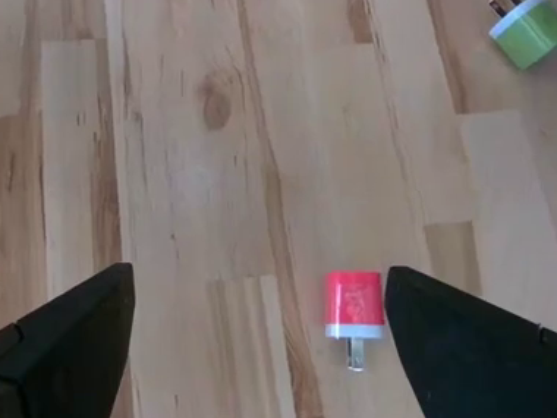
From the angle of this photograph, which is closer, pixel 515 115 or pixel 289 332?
pixel 289 332

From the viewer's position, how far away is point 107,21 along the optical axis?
306mm

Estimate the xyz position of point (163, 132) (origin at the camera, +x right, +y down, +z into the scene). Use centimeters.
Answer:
(-7.2, -4.8, 29.3)

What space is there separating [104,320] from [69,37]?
0.28m

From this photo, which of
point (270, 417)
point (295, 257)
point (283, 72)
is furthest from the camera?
point (283, 72)

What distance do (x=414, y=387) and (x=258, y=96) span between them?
240 mm

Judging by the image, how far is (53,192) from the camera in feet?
0.89

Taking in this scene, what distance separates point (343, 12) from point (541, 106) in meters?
0.15

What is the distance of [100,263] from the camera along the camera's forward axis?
267 millimetres

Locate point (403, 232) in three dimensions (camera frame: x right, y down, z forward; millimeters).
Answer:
(75, 14, 300)

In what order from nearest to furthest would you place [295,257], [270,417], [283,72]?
[270,417], [295,257], [283,72]

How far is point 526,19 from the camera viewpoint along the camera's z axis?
321 mm

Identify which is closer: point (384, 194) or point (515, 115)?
point (384, 194)

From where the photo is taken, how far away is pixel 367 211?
0.30 metres

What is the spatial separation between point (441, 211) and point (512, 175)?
0.179ft

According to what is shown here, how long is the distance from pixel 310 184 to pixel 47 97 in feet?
0.57

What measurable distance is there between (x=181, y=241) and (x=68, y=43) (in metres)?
0.15

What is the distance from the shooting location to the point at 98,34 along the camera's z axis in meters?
0.30

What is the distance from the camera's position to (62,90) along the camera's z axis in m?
0.29

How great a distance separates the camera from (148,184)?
0.28 meters

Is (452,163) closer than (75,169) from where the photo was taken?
No

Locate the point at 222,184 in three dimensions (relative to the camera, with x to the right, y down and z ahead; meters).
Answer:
(-0.035, -0.015, 0.290)

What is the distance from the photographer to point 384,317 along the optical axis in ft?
0.85
